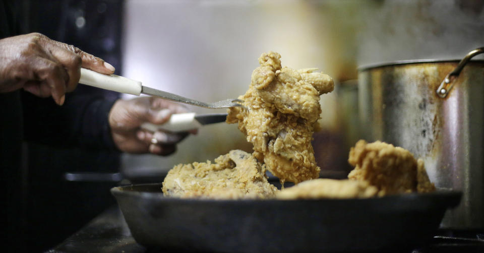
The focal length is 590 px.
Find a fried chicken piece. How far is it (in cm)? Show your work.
Location: (282, 117)
Edge pixels: (276, 53), (288, 181)
Apparent span = sqrt((288 - 276)^2 + (181 - 53)^2) = 129 px
True span: about 14.5 cm
Depth = focal length * true span / apparent span = 590 * 14.5 / 129 = 66.3 cm
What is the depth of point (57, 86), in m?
0.636
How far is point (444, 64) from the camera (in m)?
0.744
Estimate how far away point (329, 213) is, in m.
0.503
